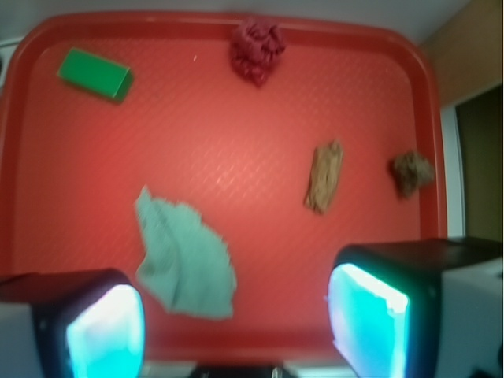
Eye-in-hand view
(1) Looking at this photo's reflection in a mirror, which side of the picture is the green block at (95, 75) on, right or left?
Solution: Right.
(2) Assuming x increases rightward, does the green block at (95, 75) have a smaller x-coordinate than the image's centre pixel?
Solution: Yes.
